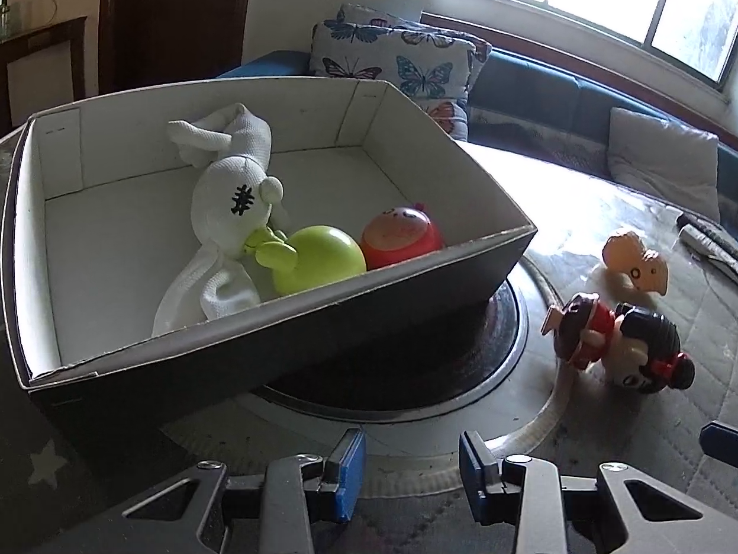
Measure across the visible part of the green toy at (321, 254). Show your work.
True span ≈ 4.9 cm
Opposite edges: (264, 266), (359, 247)
Span in the image = sqrt((359 - 264)^2 + (266 - 247)^2) = 97 px
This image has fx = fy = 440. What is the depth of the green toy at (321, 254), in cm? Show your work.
Distance = focal length * true span / span in the image = 440 * 4.9 / 97 = 22.2 cm
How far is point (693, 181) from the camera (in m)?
1.623
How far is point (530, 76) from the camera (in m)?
1.583
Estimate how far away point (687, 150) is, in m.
1.576
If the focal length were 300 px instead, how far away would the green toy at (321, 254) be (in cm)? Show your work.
Distance = focal length * true span / span in the image = 300 * 4.9 / 97 = 15.2 cm
